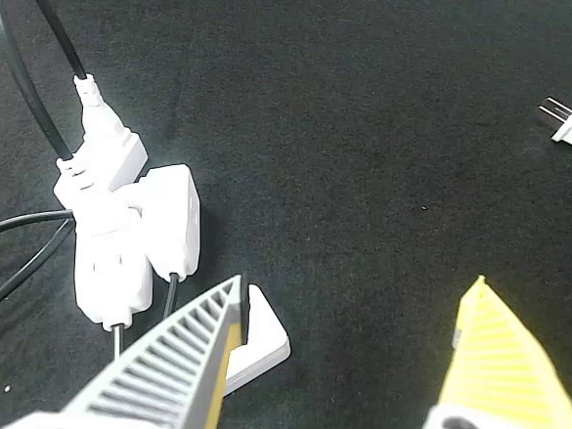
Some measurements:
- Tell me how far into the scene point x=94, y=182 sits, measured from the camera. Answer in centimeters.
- 20 cm
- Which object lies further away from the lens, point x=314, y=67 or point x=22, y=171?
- point x=314, y=67
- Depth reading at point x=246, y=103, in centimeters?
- 28 cm
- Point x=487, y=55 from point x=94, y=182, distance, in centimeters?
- 25 cm
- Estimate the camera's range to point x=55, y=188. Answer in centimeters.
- 22 cm
